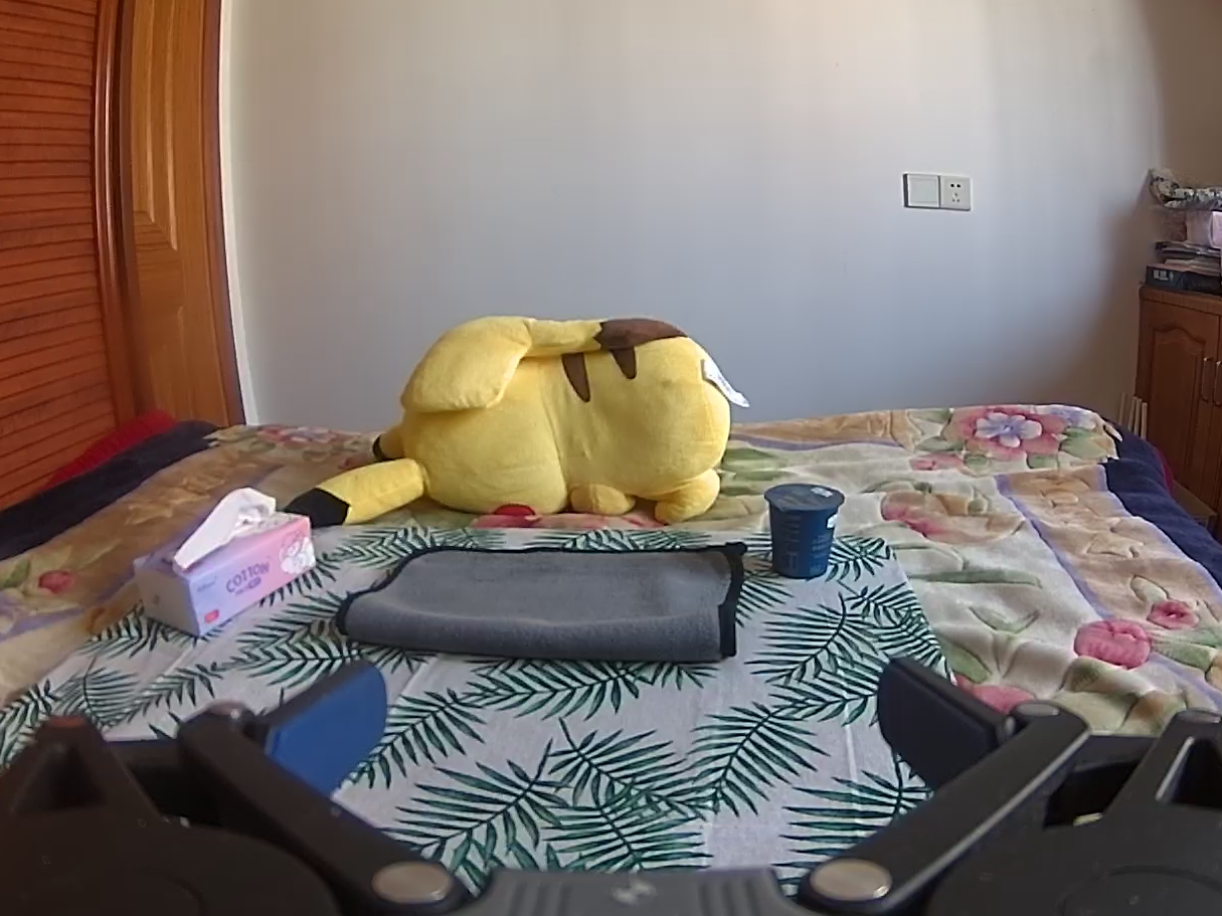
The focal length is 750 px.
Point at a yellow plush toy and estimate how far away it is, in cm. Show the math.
Position in the image: (594, 417)
Edge pixels: (515, 317), (517, 504)
Size in the image = sqrt((517 - 515)**2 + (504 - 317)**2) = 187 px
Real size ~ 20.8 cm
Depth = focal length * real size / size in the image = 750 * 20.8 / 187 = 83.4 cm
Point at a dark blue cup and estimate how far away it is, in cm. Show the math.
Position in the image: (802, 508)
Edge pixels: (804, 484), (804, 577)
Size in the image = 577 - 484 = 93 px
Real size ~ 7.7 cm
Depth = focal length * real size / size in the image = 750 * 7.7 / 93 = 62.1 cm
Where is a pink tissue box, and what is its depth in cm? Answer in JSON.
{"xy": [192, 599], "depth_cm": 49.3}
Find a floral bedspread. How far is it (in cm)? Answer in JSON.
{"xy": [1053, 594], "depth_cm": 56.5}
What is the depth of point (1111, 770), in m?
0.073
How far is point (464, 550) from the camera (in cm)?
65.3
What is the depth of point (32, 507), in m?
0.681
